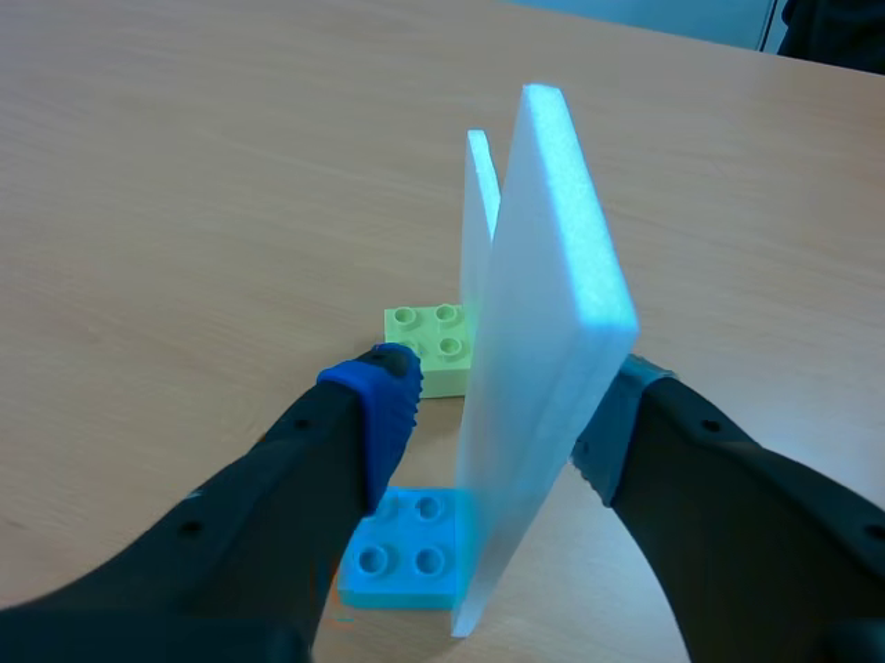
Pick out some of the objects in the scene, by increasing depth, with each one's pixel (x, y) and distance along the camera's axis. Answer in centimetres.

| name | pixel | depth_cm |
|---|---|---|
| blue toy brick | [401, 555] | 15.5 |
| green toy brick | [439, 336] | 21.2 |

